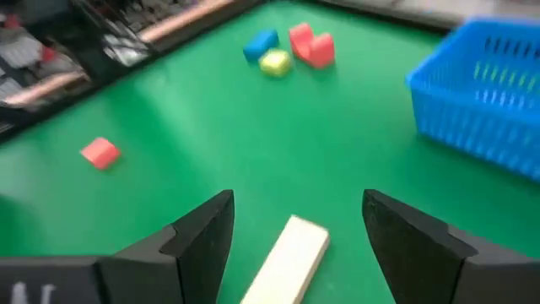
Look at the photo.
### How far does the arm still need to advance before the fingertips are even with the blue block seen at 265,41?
0.336 m

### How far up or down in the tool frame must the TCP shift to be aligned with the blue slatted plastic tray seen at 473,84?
up: 0.027 m

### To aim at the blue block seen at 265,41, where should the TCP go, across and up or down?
left: 0.020 m / up: 0.069 m

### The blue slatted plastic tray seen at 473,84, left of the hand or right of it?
right

